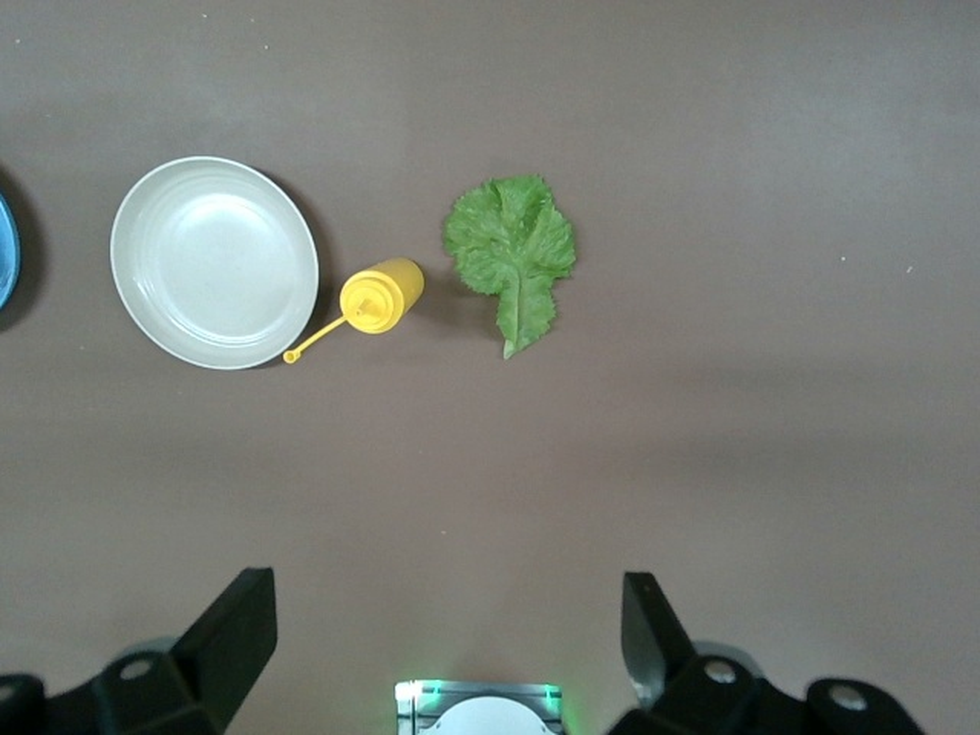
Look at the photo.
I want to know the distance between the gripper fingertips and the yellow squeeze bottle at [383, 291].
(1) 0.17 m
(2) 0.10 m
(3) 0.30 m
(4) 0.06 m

3

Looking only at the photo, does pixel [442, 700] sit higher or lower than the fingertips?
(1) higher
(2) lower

2

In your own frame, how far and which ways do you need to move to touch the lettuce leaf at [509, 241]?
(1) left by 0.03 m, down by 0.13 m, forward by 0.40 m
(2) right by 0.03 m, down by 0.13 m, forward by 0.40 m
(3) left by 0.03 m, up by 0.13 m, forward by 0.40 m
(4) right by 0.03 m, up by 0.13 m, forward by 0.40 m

4

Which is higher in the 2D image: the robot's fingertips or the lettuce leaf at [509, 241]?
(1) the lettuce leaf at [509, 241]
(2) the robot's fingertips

1

